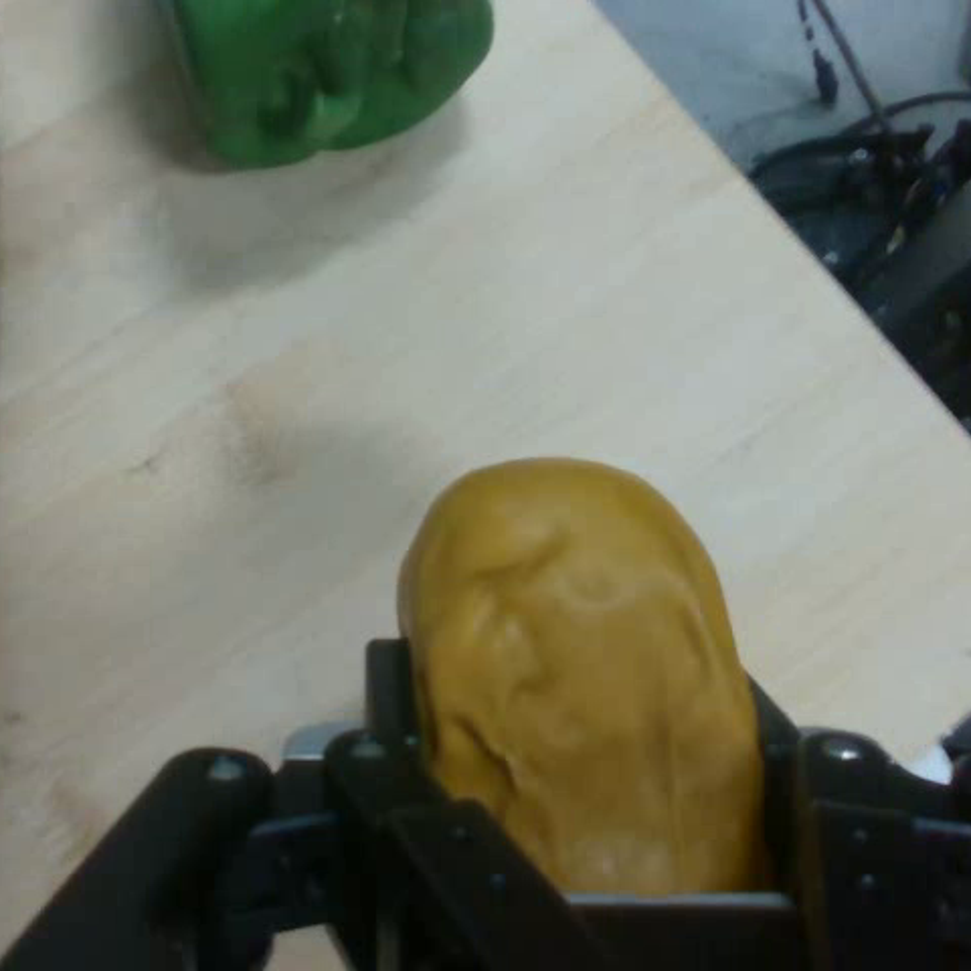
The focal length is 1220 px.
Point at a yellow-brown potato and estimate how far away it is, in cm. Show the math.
Location: (583, 674)
Edge pixels: (419, 715), (737, 656)
Size in the image = sqrt((737 - 419)^2 + (715 - 656)^2) = 323 px
True size ≈ 4.0 cm
Distance = focal length * true size / size in the image = 1220 * 4.0 / 323 = 15.1 cm
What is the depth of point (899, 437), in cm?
26.5
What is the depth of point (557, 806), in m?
0.142
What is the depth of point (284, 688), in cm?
24.7
